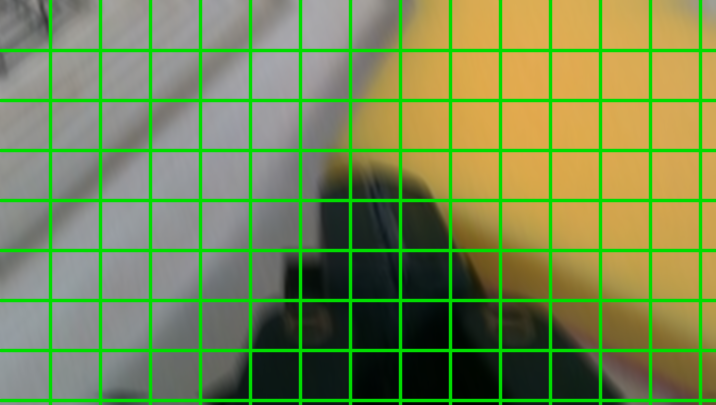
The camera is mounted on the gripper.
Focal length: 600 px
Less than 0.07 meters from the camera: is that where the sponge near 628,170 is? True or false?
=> false
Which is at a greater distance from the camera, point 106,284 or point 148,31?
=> point 148,31
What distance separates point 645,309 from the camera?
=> 0.108 meters
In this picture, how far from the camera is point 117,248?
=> 0.125 meters
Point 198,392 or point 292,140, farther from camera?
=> point 292,140
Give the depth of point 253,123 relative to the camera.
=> 0.140 meters
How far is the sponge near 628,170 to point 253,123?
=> 0.080 meters
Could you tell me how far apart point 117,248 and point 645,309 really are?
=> 0.102 meters
